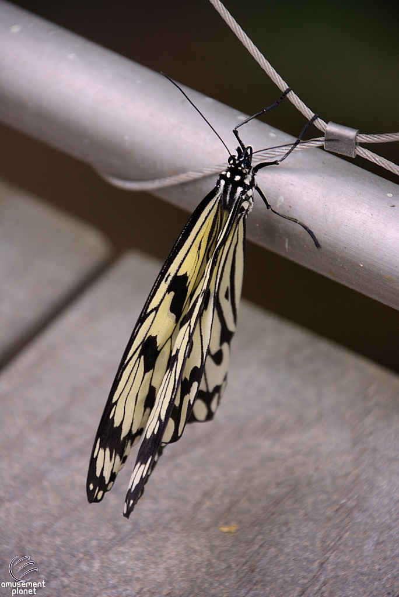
Operator: What distance is there between the butterfly at [182, 331] and the metal cable clamp at [340, 139]?
Robot: They're about 2.2 inches apart.
